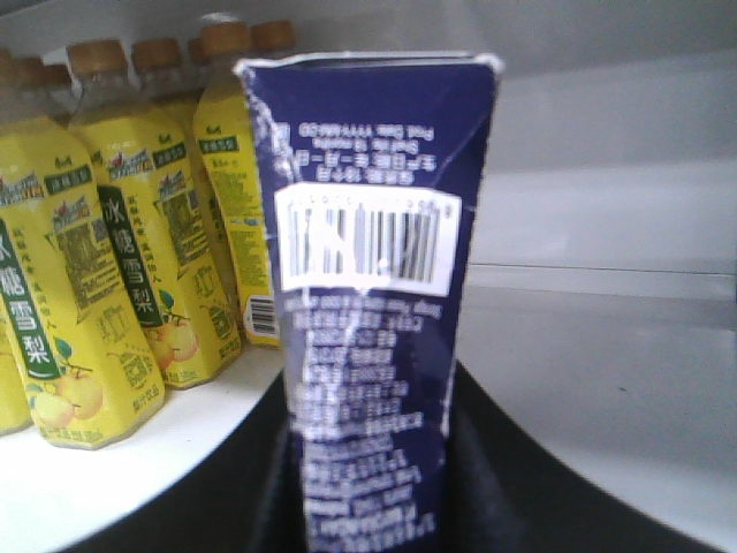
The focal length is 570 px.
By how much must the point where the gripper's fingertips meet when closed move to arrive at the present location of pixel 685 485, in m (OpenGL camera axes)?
(0.128, -0.061, -0.112)

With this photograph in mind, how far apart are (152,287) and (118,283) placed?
0.024 metres

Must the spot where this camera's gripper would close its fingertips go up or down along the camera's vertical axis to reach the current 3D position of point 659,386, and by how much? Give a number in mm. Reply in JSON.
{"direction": "down", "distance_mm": 35}

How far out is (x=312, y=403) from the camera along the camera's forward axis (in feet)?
0.246

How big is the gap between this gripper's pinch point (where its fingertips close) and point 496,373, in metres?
0.226

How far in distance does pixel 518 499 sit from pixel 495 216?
1.229 ft

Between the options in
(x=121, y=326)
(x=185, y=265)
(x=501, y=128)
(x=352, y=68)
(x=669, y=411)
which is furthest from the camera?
(x=501, y=128)

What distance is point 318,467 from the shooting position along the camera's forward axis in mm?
76

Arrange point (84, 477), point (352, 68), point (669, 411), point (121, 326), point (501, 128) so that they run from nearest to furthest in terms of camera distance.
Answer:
point (352, 68) < point (669, 411) < point (84, 477) < point (121, 326) < point (501, 128)

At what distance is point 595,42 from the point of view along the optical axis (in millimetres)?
359

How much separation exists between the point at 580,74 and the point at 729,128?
0.092 metres

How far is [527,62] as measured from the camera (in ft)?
1.256

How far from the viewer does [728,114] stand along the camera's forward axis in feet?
1.106

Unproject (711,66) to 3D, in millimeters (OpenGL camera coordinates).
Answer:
(200, 114, -334)

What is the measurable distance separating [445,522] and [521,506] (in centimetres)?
2.3

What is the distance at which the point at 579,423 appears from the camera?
279 mm

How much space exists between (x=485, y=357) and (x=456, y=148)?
291 millimetres

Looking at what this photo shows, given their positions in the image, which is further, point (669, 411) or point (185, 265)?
point (185, 265)

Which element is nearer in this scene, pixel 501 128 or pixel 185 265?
pixel 185 265

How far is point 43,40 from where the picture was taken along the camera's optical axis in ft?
1.985

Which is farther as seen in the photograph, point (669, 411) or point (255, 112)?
point (669, 411)

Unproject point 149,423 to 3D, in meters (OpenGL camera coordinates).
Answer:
(-0.129, -0.095, -0.337)

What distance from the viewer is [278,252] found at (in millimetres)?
76

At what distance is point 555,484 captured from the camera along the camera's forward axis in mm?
74

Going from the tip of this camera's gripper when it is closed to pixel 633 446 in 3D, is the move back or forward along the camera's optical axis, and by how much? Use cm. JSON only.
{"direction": "forward", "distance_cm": 13.8}

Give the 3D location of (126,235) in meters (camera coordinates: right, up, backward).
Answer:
(-0.143, 0.015, -0.337)
